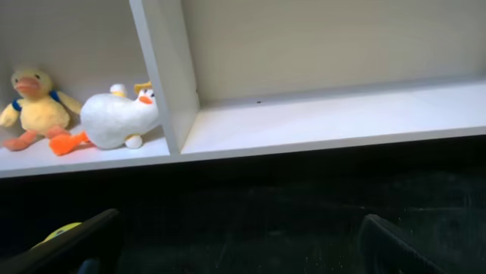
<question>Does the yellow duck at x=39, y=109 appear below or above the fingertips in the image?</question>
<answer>above</answer>
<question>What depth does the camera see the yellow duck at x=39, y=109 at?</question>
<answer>39.5 cm</answer>
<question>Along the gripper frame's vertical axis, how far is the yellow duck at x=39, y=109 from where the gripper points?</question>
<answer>down by 7.1 cm</answer>
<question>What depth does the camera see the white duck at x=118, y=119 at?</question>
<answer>32.5 cm</answer>
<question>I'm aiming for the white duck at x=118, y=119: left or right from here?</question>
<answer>left</answer>
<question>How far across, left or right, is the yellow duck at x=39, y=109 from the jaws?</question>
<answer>left by 33.0 cm</answer>
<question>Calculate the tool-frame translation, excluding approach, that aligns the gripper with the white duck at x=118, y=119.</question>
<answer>left by 16.6 cm / down by 5.7 cm</answer>
